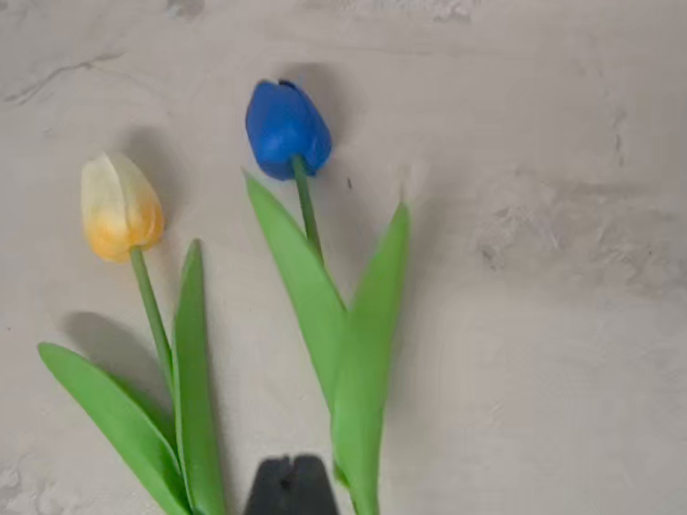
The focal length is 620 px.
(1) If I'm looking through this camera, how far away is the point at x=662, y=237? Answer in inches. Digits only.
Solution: 9.9
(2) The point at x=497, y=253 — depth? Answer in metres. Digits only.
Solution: 0.258
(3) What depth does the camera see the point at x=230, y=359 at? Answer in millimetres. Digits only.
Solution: 258
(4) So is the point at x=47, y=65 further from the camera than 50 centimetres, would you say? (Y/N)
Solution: N.
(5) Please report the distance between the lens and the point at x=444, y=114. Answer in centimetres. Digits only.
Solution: 27.4
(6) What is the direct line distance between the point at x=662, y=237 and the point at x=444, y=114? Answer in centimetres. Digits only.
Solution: 9.6
